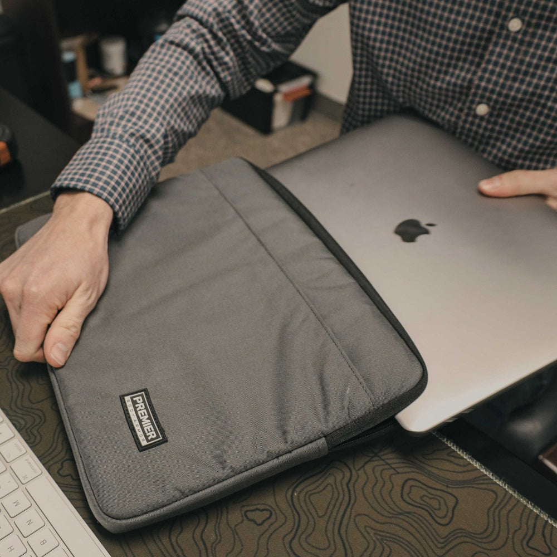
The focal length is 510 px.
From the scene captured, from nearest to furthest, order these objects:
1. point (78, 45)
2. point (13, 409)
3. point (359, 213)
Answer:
point (13, 409) → point (359, 213) → point (78, 45)

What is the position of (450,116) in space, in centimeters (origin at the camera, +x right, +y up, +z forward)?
(25, 24, 74)

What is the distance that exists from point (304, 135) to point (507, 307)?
1586mm

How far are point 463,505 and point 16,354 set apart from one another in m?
0.44

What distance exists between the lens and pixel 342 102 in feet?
6.45

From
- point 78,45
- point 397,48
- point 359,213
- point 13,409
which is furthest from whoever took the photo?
point 78,45

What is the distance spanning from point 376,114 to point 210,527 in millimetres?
710

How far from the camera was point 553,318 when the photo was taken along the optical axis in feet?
1.61

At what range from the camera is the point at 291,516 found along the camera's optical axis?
0.43m

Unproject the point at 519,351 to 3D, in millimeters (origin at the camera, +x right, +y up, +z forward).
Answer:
(221, -67, 468)

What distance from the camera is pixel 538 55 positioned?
648mm

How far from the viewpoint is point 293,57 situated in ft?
6.84

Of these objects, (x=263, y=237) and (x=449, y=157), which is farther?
(x=449, y=157)

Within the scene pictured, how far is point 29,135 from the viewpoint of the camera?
774 mm

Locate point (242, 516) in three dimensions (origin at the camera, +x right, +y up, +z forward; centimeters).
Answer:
(-3, -20, 43)

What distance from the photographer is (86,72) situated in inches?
73.0

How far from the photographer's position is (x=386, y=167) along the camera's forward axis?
0.64m

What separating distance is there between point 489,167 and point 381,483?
1.34ft

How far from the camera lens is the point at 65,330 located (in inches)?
18.5

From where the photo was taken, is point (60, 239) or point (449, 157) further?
point (449, 157)

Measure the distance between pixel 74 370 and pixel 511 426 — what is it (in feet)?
1.67

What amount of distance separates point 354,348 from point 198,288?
0.16 meters
